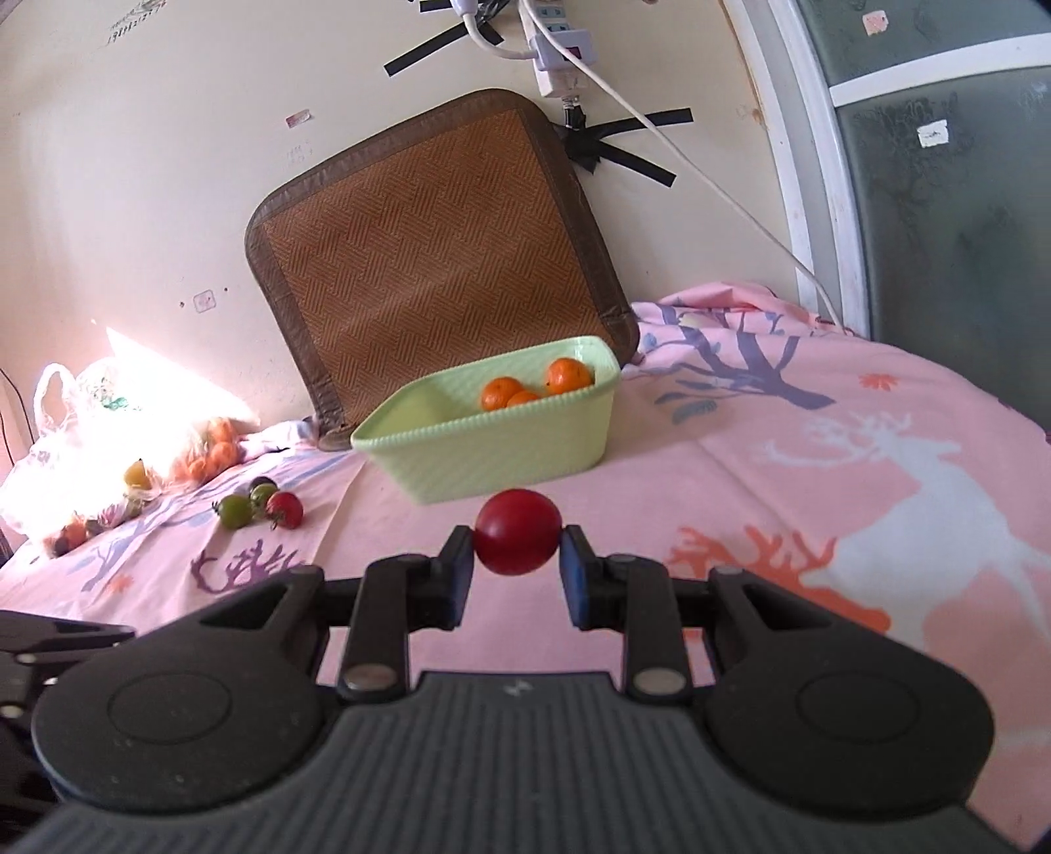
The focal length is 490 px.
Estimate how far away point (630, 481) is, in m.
0.27
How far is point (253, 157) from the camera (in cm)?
47.6
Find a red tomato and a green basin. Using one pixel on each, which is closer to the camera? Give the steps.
Red tomato: pixel (517, 531), depth ≈ 13.6 cm
Green basin: pixel (460, 454), depth ≈ 28.1 cm
Compare the depths: 13.6 < 28.1
Closer to the camera: red tomato
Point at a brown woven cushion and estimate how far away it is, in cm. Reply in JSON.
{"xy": [434, 263], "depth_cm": 51.7}
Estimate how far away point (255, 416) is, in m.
0.59
